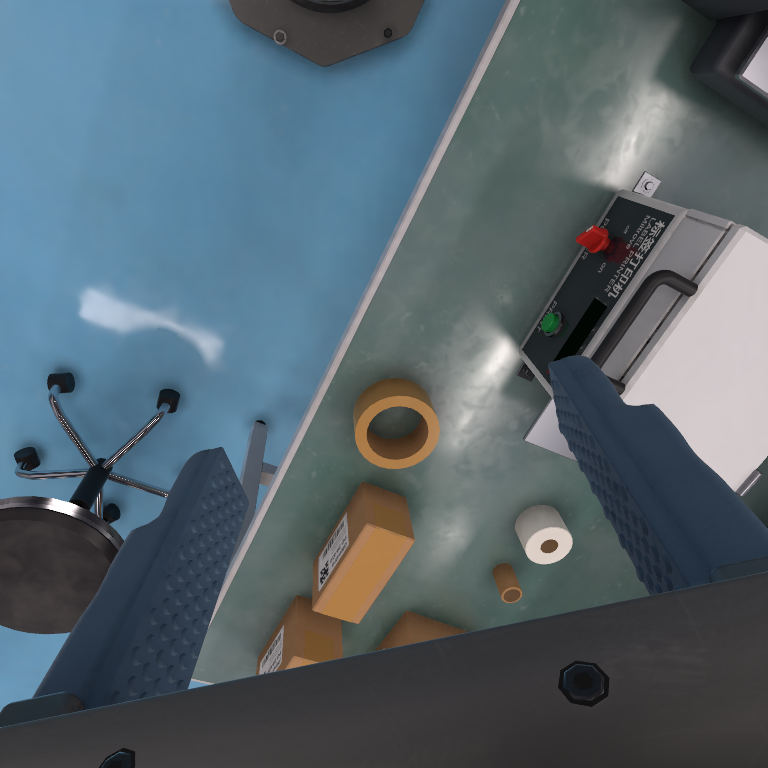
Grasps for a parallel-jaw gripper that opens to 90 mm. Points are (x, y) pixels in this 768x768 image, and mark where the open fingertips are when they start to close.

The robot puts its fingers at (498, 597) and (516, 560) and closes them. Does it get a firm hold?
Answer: Yes

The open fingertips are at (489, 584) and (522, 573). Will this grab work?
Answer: Yes

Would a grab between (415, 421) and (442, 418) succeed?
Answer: Yes

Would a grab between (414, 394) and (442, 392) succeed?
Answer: No

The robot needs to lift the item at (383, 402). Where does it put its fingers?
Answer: [[342, 431], [384, 429]]

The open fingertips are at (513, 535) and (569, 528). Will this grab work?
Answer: Yes

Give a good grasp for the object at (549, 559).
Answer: [[513, 543], [570, 518]]

